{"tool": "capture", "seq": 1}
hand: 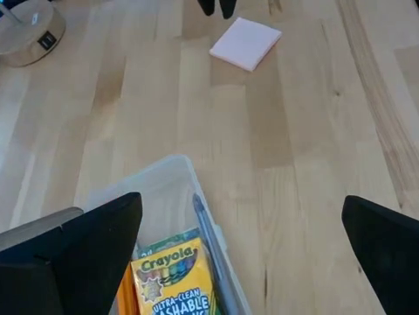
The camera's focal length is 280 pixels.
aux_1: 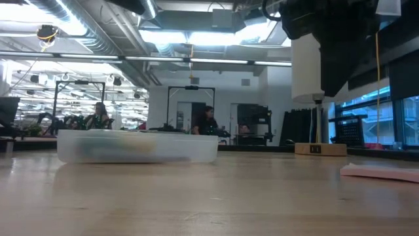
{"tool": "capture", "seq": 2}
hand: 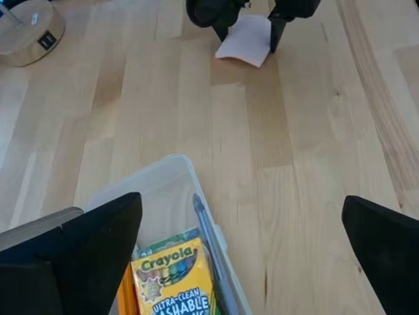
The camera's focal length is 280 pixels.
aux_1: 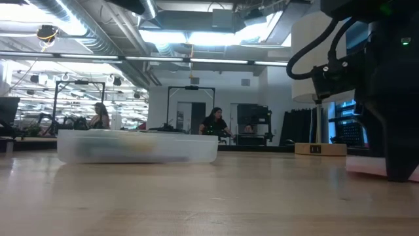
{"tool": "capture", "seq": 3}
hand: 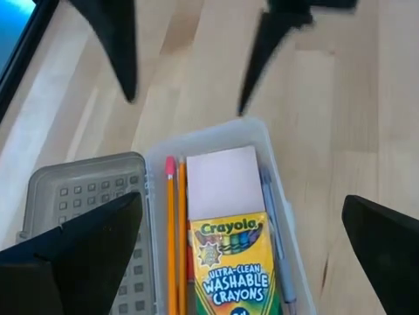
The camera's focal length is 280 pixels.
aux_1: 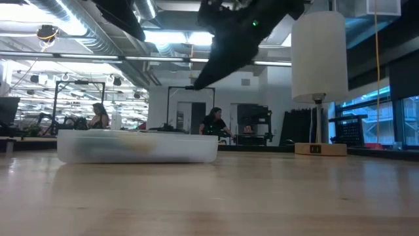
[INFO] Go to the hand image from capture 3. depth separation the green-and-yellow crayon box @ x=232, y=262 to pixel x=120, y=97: 157 millimeters
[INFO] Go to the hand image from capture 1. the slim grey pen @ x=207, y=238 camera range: 299 millimeters
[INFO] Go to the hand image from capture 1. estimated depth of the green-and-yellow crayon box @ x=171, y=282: 261 millimeters
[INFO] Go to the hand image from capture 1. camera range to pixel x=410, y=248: 73 millimeters
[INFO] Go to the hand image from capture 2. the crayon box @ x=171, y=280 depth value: 262 millimeters
